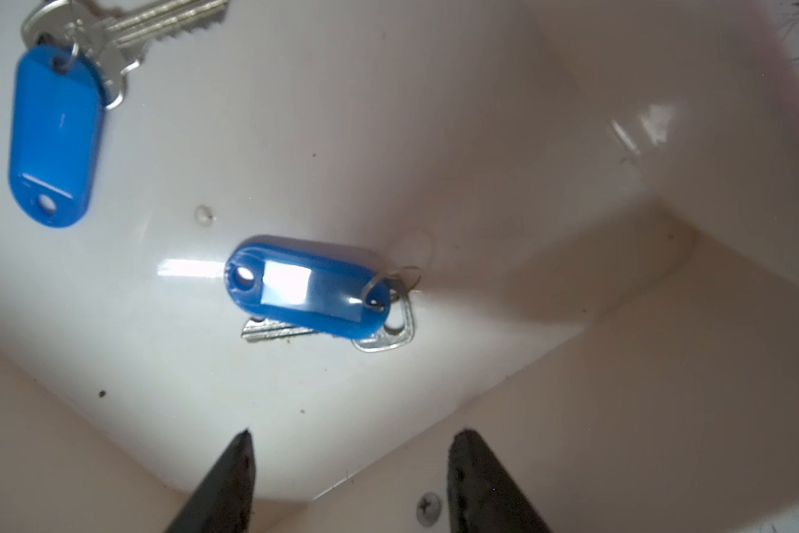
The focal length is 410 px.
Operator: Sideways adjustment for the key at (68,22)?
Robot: Left 7.1 cm.
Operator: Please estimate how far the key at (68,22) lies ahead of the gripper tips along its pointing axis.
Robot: 4.6 cm.
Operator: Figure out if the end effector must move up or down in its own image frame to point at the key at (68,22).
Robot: Up.
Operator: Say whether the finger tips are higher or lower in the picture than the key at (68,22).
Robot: Lower.
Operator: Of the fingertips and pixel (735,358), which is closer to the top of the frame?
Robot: Pixel (735,358).
